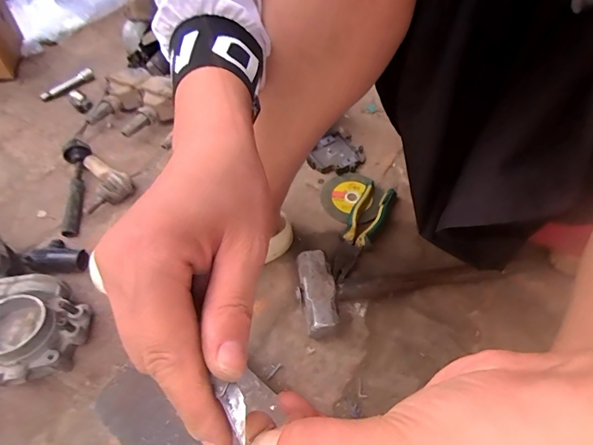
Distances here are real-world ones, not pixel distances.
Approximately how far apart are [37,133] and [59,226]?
8.75 inches

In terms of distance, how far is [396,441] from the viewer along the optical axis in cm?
11.8

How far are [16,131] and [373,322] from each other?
69.6 centimetres

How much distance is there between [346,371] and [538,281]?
31.3 centimetres

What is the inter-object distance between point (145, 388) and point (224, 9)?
34.4 cm

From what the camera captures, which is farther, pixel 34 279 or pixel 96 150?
pixel 96 150

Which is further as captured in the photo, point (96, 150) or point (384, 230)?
point (96, 150)

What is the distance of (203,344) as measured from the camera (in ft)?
0.510

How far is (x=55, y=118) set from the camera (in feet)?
2.437

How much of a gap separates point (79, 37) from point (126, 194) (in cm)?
56.7

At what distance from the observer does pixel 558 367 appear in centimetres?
14.1

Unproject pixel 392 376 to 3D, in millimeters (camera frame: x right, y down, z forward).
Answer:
(118, 185, 447)

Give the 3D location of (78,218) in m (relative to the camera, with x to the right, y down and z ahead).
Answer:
(-0.312, -0.005, 0.584)

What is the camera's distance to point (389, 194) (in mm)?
608

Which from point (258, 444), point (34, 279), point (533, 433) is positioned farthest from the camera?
point (34, 279)

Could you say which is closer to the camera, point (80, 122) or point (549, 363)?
point (549, 363)

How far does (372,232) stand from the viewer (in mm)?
563

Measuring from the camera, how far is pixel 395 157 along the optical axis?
2.237 ft

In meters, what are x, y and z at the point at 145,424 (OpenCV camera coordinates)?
(-0.139, 0.187, 0.367)

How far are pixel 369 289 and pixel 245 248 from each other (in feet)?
1.149

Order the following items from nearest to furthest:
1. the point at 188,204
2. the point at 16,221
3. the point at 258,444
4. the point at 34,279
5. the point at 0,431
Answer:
the point at 258,444, the point at 188,204, the point at 0,431, the point at 34,279, the point at 16,221

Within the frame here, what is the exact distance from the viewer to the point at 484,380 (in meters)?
0.133

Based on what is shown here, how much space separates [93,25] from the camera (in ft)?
3.243
